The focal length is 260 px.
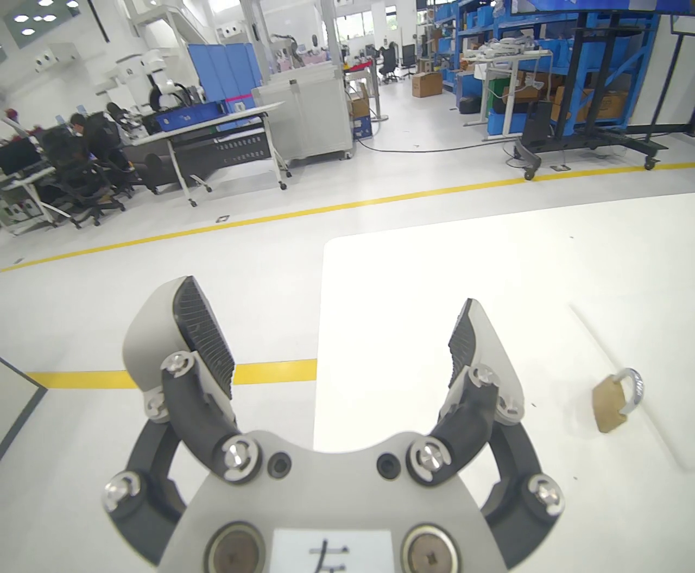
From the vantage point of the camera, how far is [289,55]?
2.473m

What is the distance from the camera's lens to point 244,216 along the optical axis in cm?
223.1

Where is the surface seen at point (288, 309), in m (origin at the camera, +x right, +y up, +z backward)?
(-0.261, -0.115, -1.360)

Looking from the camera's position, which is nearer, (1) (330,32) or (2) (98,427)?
(2) (98,427)

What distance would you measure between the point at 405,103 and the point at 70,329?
549.4cm

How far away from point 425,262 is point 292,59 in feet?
10.257

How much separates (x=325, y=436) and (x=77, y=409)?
153.9 cm

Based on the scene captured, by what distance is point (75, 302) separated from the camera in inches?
69.58

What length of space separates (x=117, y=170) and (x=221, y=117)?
2078mm

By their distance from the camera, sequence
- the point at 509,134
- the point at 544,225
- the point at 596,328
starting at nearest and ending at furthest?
the point at 596,328 < the point at 544,225 < the point at 509,134

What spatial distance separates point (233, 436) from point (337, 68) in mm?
3209

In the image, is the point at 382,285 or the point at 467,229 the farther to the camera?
the point at 467,229

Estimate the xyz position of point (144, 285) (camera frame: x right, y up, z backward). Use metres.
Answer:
(-1.338, 0.012, -1.753)

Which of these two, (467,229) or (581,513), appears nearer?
(581,513)

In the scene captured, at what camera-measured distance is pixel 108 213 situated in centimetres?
299.7

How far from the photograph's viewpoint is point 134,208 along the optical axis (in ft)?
9.612

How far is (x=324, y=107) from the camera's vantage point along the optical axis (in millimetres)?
2663

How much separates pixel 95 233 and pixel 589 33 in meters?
4.530

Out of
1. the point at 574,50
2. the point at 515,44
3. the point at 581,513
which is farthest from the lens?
the point at 515,44

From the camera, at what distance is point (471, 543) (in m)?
0.047

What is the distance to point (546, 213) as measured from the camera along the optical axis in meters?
0.459

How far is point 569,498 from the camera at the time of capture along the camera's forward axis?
7.70 inches

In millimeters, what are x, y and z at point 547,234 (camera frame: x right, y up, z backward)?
(348, 88, -419)
